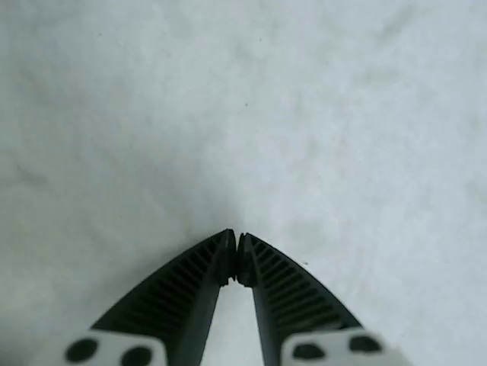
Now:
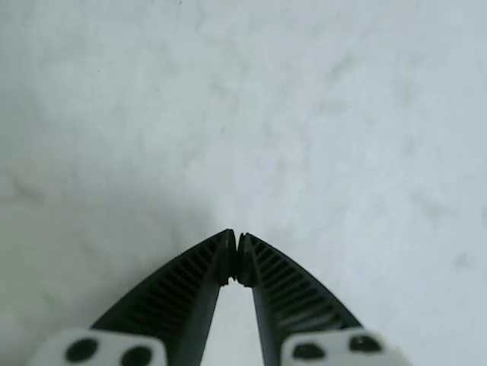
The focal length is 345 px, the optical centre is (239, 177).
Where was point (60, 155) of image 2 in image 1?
[60, 134]
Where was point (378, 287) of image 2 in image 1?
[410, 284]
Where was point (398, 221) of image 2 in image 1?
[442, 213]
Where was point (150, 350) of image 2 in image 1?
on the gripper
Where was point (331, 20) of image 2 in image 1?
out of view
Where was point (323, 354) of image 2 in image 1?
on the gripper
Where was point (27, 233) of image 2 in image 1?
[28, 220]
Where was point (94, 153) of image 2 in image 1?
[98, 131]
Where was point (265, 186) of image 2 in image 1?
[291, 171]
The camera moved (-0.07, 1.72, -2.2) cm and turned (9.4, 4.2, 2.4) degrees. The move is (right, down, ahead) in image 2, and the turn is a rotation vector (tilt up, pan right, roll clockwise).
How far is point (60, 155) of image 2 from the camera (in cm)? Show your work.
In image 1: (60, 134)
Lens distortion: small
With the camera's turn undone = (60, 134) rotated by (-9.4, -4.2, -2.4) degrees = (27, 199)
Parallax in y = 199 - 155 = 44 px
Pixels from centre = 199 - 177 = 22 px
Depth = (focal length * move down - pixels from centre * move ahead) / parallax = (345 * 1.72 - 22 * (-2.2)) / 44 = (593.4 - (-48.4)) / 44 = 641.8 / 44 = 14.6 cm
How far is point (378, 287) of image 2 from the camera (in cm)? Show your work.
In image 1: (410, 284)
Lens distortion: small
With the camera's turn undone = (410, 284) rotated by (-9.4, -4.2, -2.4) degrees = (395, 338)
Parallax in y = 338 - 287 = 51 px
Pixels from centre = 338 - 177 = 161 px
Depth = (focal length * move down - pixels from centre * move ahead) / parallax = (345 * 1.72 - 161 * (-2.2)) / 51 = (593.4 - (-354.2)) / 51 = 947.6 / 51 = 18.6 cm
